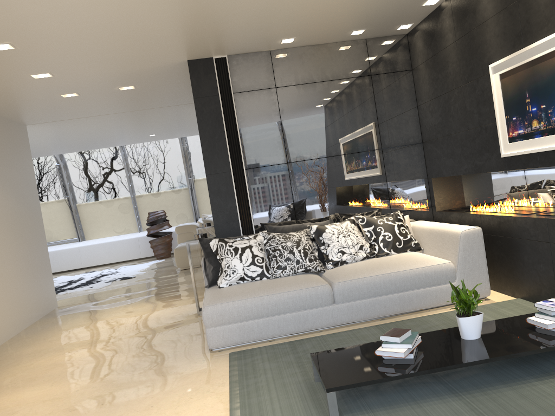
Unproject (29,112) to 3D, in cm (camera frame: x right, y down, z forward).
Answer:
(-348, -133, 674)

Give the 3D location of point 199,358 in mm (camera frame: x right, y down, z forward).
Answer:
(-656, 1269, 4057)

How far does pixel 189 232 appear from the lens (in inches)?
413

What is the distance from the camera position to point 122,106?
7.28 m

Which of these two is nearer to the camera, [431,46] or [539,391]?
[539,391]

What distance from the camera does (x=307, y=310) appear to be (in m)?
4.22

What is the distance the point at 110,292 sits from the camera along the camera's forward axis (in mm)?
8206

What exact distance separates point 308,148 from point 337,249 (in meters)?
1.37

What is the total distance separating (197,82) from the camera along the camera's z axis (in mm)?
5431

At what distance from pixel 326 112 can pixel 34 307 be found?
15.9 ft

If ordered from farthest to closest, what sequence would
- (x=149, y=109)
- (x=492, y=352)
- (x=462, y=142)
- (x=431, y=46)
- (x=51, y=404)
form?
(x=149, y=109) → (x=431, y=46) → (x=462, y=142) → (x=51, y=404) → (x=492, y=352)

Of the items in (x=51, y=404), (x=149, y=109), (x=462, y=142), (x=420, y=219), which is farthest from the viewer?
(x=149, y=109)

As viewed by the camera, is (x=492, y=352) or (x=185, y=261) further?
(x=185, y=261)

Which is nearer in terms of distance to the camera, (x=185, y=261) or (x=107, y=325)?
(x=107, y=325)

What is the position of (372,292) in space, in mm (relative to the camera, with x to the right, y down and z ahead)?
(842, 755, 4279)

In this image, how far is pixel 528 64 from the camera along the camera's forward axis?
369 centimetres

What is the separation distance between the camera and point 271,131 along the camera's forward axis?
5.54m

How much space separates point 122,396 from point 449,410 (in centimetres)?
225

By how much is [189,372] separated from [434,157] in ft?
11.7

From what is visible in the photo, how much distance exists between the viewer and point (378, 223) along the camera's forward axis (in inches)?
200

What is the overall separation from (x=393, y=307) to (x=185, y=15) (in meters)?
3.14

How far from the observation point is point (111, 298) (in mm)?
7611

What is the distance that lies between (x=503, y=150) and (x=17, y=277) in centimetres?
600
